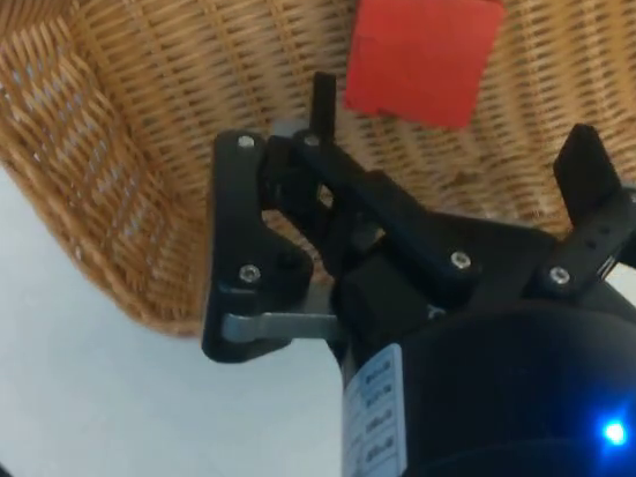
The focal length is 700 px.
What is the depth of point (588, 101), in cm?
31.8
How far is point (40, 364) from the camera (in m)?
0.43
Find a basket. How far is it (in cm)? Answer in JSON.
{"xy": [89, 132], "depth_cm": 30.1}
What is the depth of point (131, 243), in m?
0.32
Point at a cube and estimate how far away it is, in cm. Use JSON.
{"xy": [420, 38], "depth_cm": 23.2}
